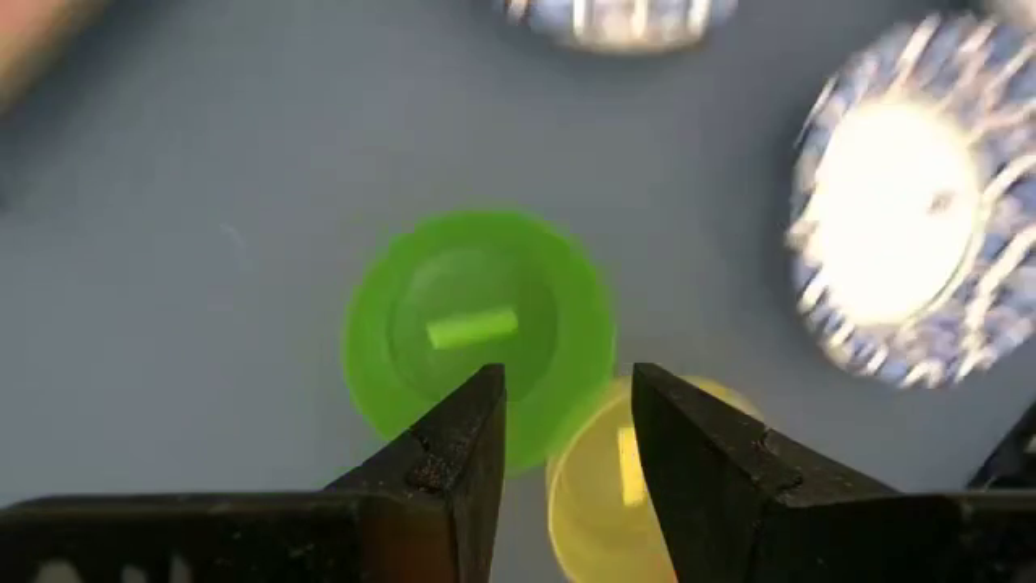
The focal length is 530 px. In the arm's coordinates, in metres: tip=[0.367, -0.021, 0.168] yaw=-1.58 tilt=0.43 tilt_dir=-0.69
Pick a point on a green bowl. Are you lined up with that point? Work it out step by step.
Green bowl: at (479, 293)
Spot straight below the gripper: (453, 327)
Gap right in the image: about 0.014 m
Gap up in the image: about 0.017 m
Image right, in the arm's axes = (cos(yaw), sin(yaw)) = (cos(-1.58), sin(-1.58)) = (-0.009, -1.000)
Image up, in the arm's axes = (-sin(yaw), cos(yaw)) = (1.000, -0.009)
Move = gap right * image right + gap up * image up = 0.014 * (-0.009, -1.000) + 0.017 * (1.000, -0.009) = (0.017, -0.014) m
Goal = tip + move = (0.367, -0.021) + (0.017, -0.014) = (0.384, -0.035) m
Distance to move = sqrt(0.017^2 + (-0.014)^2) = 0.022 m
Lined up (within 0.02 m)? 0.022 >= 0.02, so no
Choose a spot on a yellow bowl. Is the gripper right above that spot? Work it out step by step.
Yellow bowl: at (606, 533)
Spot straight below the gripper: (453, 327)
Gap right in the image: about 0.088 m
Gap up in the image: about -0.122 m
Image right, in the arm's axes = (cos(yaw), sin(yaw)) = (cos(-1.58), sin(-1.58)) = (-0.009, -1.000)
Image up, in the arm's axes = (-sin(yaw), cos(yaw)) = (1.000, -0.009)
Move = gap right * image right + gap up * image up = 0.088 * (-0.009, -1.000) + (-0.122) * (1.000, -0.009) = (-0.123, -0.087) m
Goal = tip + move = (0.367, -0.021) + (-0.123, -0.087) = (0.244, -0.108) m
Distance to move = sqrt((-0.123)^2 + (-0.087)^2) = 0.151 m
Lined up (within 0.02 m)? 0.151 >= 0.02, so no
